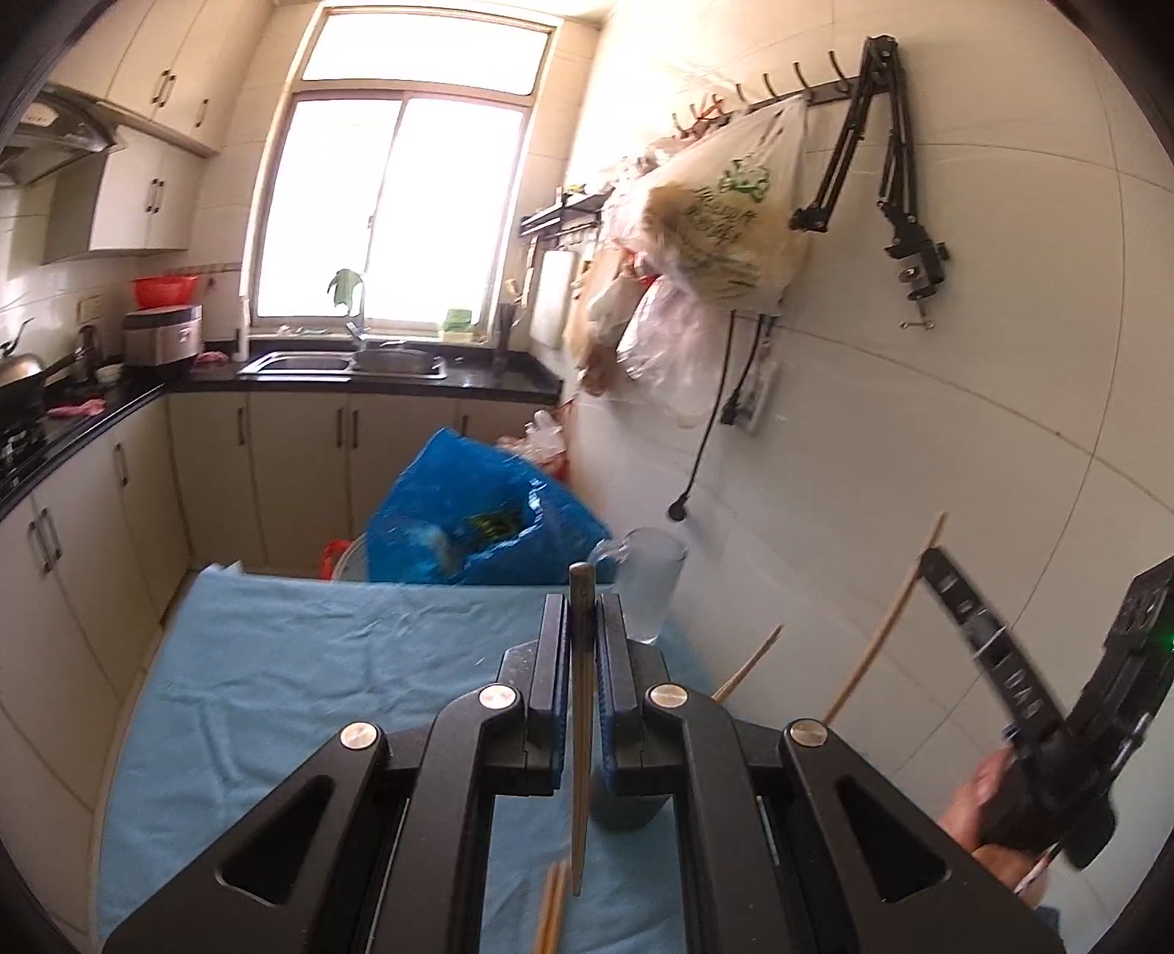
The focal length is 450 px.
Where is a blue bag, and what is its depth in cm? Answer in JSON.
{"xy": [478, 521], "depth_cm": 90.5}
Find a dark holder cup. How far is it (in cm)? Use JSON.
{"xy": [621, 807], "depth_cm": 31.7}
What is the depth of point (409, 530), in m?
0.78
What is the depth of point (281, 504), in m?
1.34
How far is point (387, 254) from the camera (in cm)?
164.0
